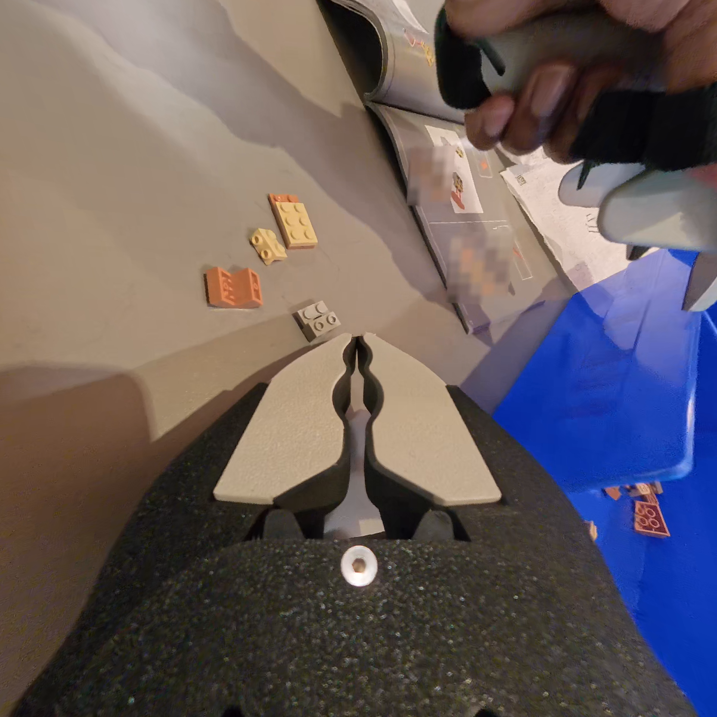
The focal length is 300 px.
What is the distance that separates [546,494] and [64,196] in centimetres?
18.7

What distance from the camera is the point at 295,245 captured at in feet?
0.525

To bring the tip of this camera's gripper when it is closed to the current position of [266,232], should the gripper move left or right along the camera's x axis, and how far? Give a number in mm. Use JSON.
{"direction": "left", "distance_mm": 45}

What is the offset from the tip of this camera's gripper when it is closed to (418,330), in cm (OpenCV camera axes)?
(3.9, -0.8, 4.9)

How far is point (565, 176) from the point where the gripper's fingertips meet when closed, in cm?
16.0

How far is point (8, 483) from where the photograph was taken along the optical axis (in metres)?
0.089

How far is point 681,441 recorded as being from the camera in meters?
0.099

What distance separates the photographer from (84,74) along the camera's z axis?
13.2cm

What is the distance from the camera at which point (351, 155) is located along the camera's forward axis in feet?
0.675

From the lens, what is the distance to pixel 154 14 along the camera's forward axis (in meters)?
0.157

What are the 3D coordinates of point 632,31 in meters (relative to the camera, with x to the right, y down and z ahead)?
(0.098, -0.116, 0.107)

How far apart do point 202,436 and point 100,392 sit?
0.194 ft

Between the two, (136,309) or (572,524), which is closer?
(572,524)

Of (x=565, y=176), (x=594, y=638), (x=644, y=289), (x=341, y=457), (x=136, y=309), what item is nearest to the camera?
(x=594, y=638)

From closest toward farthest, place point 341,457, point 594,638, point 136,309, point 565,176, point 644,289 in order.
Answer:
1. point 594,638
2. point 341,457
3. point 136,309
4. point 565,176
5. point 644,289

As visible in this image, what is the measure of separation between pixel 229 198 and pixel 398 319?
112mm

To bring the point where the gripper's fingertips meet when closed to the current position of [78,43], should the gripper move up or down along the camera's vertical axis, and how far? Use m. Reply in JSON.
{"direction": "up", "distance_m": 0.131}

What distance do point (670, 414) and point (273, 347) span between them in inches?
6.29

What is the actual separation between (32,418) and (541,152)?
1.445ft

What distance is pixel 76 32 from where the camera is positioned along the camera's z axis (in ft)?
0.442

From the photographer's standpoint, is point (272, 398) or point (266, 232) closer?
point (272, 398)

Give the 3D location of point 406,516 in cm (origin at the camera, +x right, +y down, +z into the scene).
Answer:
(1.1, 3.7, 7.1)

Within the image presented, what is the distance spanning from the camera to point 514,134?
0.138m

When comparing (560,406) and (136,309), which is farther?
(560,406)

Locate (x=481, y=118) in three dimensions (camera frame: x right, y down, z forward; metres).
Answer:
(0.057, -0.112, 0.141)

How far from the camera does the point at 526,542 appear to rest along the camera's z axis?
57 mm

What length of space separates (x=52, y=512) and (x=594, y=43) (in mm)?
247
